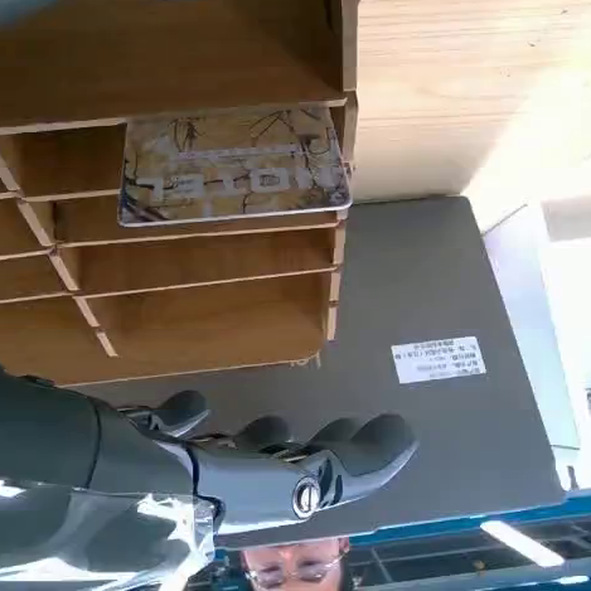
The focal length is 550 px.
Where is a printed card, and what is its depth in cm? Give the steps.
Location: (236, 169)
Edges: (122, 172), (339, 154)
Span in pixels = √((339 − 122)² + (172 − 154)²) = 218 px
Actual span ≈ 5.2 cm
Depth = focal length × actual span ÷ span in pixels = 550 × 5.2 ÷ 218 = 13.1 cm
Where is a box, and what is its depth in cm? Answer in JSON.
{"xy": [151, 282], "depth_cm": 20.0}
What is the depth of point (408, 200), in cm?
44.9
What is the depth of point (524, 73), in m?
0.285
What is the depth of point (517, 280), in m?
0.532
